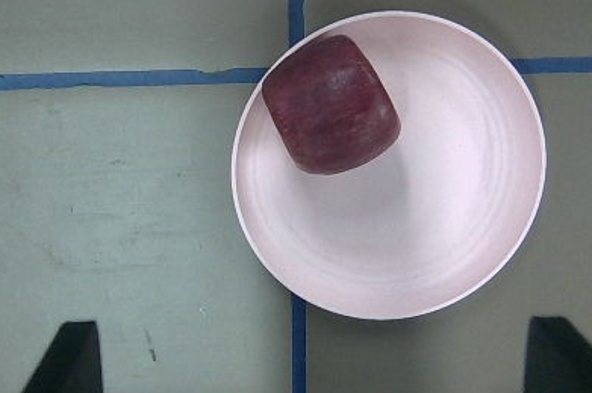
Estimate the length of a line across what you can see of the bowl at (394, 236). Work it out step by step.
Real size: about 19.7 cm
Edge pixels: (389, 11), (389, 318)
Size in the image = 318 - 11 = 307 px
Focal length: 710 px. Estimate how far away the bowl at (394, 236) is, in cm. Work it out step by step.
Distance from the camera = focal length * real size / size in the image = 710 * 19.7 / 307 = 45.6 cm
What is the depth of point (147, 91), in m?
0.453
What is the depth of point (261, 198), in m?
0.459
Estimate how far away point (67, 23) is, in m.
0.442
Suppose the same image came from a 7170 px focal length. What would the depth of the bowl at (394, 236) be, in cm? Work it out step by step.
Distance from the camera = focal length * real size / size in the image = 7170 * 19.7 / 307 = 460.1 cm
